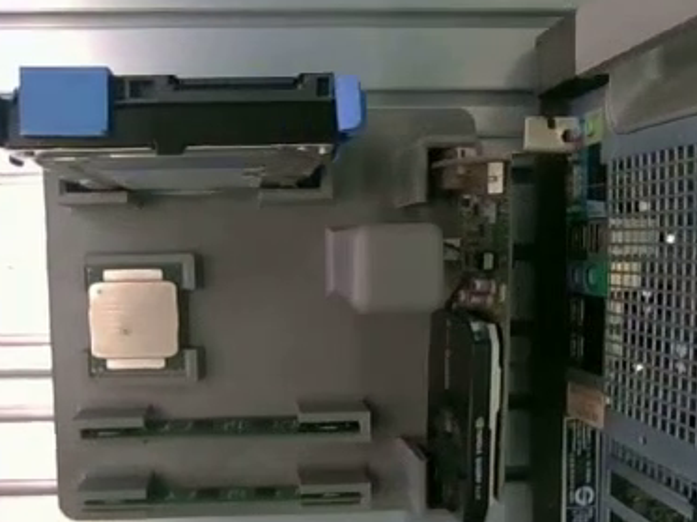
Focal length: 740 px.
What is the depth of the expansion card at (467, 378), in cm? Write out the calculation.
Actual size ≈ 15.4 cm
Opposite edges: (461, 520), (478, 161)
Size in the image = √((478 - 461)² + (520 - 161)²) = 359 px
Depth = focal length · actual size / size in the image = 740 · 15.4 / 359 = 31.7 cm
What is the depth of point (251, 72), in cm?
37.4
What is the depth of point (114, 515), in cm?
37.6
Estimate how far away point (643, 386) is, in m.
0.302
